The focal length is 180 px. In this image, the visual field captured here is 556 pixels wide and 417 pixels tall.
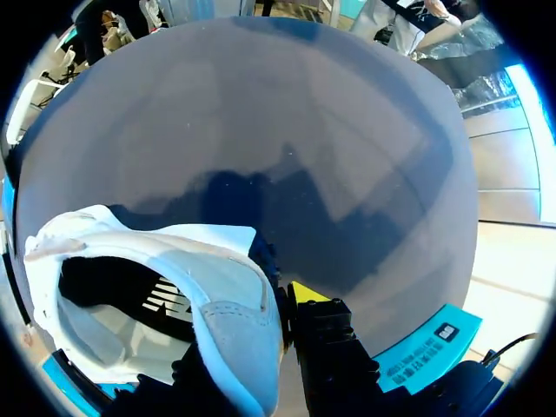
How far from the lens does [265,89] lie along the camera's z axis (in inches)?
7.22

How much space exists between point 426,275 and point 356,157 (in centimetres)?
27.0

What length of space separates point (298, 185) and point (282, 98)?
0.352 feet

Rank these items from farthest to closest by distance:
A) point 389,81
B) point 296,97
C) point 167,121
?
point 389,81 > point 296,97 > point 167,121

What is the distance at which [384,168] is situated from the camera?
216 millimetres

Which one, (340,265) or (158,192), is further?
(340,265)

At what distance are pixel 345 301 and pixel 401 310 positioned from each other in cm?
14.8

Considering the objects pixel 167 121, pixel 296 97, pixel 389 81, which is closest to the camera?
pixel 167 121

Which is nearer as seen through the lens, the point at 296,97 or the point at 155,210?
the point at 155,210

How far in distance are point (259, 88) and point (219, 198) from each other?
139 millimetres

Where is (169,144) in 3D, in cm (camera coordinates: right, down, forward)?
(-11.6, -7.4, 16.6)

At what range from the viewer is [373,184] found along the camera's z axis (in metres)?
0.213

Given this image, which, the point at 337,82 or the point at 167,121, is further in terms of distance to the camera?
the point at 337,82

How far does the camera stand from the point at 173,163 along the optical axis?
168mm

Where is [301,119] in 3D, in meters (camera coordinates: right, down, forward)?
(0.028, -0.108, 0.192)

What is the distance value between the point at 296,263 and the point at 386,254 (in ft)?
0.440

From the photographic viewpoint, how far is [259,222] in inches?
7.37

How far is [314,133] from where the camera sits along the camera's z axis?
19.6 cm

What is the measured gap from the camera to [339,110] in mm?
201

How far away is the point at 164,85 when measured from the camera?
159mm

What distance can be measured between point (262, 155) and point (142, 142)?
0.144 metres

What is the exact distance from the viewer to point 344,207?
0.673 feet

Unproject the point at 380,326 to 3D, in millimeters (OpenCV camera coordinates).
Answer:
(173, 190, 228)
